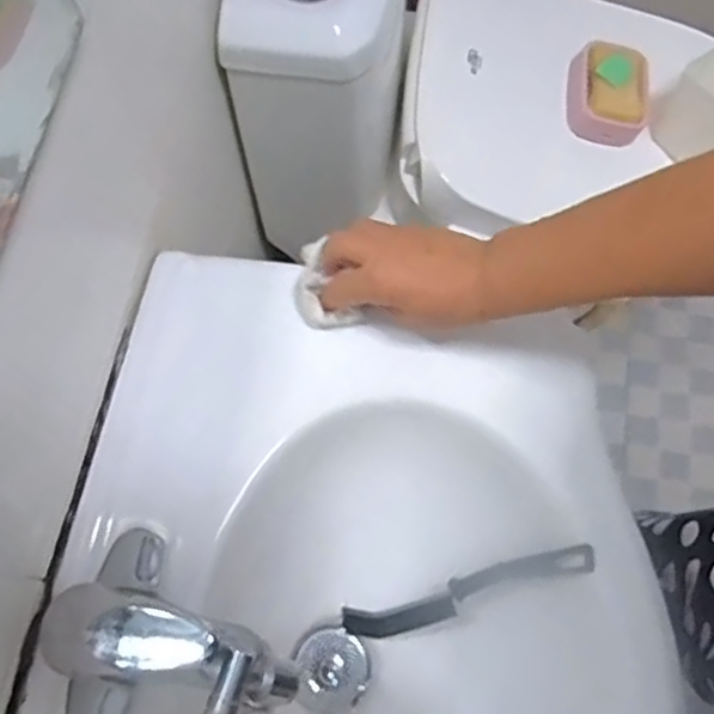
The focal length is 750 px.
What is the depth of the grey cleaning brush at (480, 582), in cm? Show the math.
Edge pixels: (344, 629), (594, 556)
Real size parallel to the image plane ≈ 18.9 cm
Apparent size = √((594 - 344)² + (629 - 556)²) = 260 px
Distance = focal length × real size / apparent size = 750 × 18.9 / 260 = 54.5 cm
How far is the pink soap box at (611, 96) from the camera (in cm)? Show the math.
Edge pixels: (607, 42), (608, 146)
Real size parallel to the image plane ≈ 12.6 cm
Apparent size = √((608 - 607)² + (146 - 42)²) = 104 px
Distance = focal length × real size / apparent size = 750 × 12.6 / 104 = 90.9 cm
